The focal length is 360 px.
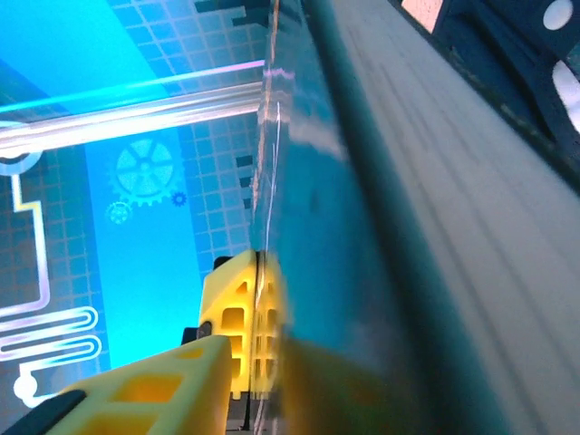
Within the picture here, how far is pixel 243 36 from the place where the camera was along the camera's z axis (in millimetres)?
564

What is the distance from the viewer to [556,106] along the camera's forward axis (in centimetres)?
19.4

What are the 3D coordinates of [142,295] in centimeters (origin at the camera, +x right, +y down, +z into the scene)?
(-28.5, 14.3, 67.8)

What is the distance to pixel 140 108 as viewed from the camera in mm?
694

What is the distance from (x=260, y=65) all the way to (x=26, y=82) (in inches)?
15.37

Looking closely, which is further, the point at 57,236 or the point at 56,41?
the point at 57,236

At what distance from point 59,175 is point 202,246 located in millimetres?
322

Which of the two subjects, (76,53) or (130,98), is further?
(130,98)

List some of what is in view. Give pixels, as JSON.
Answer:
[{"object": "glossy cover", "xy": [362, 227]}]

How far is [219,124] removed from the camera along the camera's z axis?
2.366 feet

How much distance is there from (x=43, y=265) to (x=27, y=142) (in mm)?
246

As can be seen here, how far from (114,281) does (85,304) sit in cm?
6.9

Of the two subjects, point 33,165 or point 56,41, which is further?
point 33,165

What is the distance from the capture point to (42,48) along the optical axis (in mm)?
513

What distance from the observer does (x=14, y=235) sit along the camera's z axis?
2.251 feet

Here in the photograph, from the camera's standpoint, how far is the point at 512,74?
0.225 metres

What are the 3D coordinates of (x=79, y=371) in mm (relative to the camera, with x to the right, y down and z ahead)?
(-398, 281, 658)

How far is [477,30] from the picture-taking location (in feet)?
0.831
